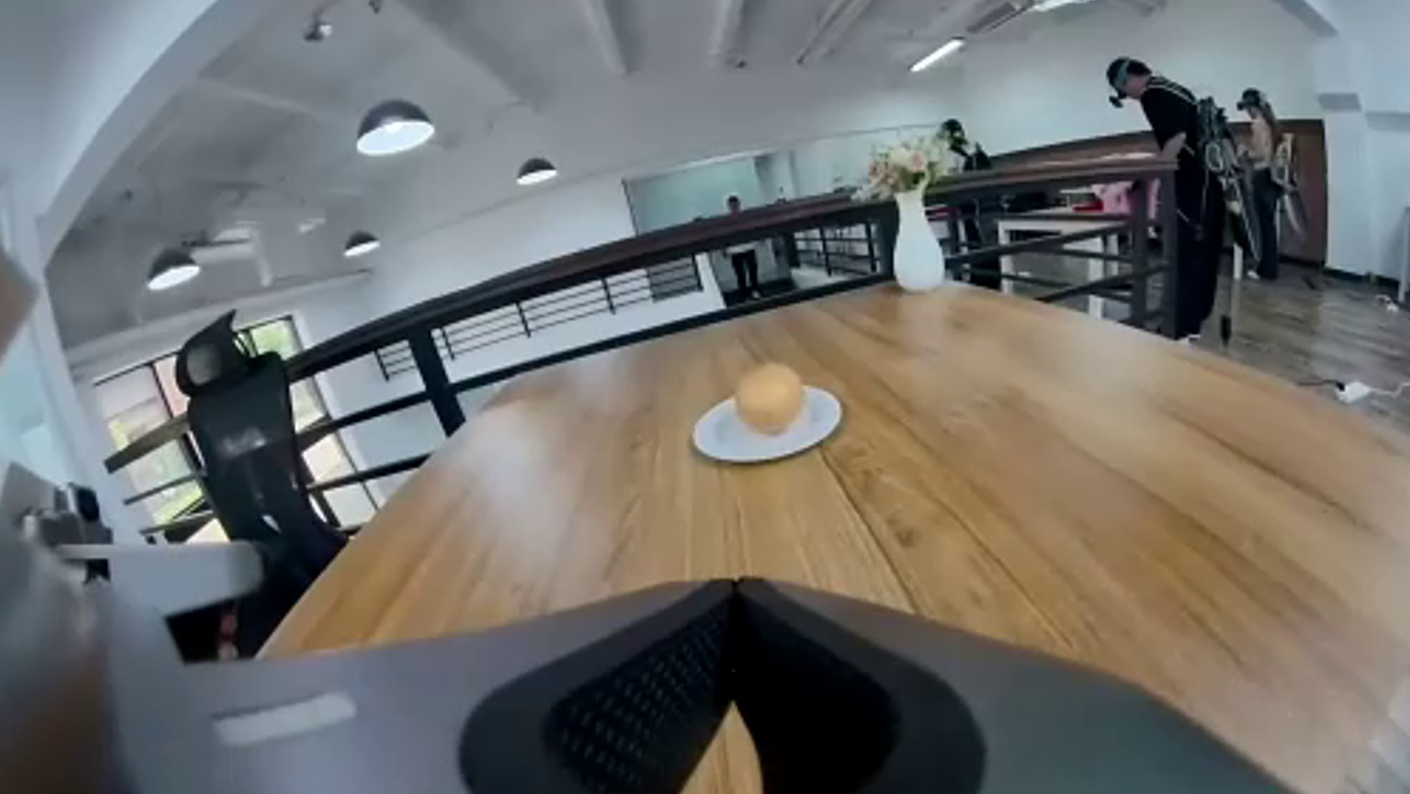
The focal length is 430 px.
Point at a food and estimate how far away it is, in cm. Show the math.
Pixel: (773, 395)
Opposite edges: (746, 422), (796, 372)
Apparent span = sqrt((796 - 746)^2 + (422 - 372)^2) = 71 px
Physical span: about 6.9 cm
Distance = focal length * physical span / apparent span = 430 * 6.9 / 71 = 41.8 cm
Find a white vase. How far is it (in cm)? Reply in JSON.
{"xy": [917, 253], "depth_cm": 82.8}
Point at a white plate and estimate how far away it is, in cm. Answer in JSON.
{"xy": [722, 435], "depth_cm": 43.9}
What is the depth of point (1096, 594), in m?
0.18
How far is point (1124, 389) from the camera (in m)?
0.34
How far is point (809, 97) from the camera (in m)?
5.53
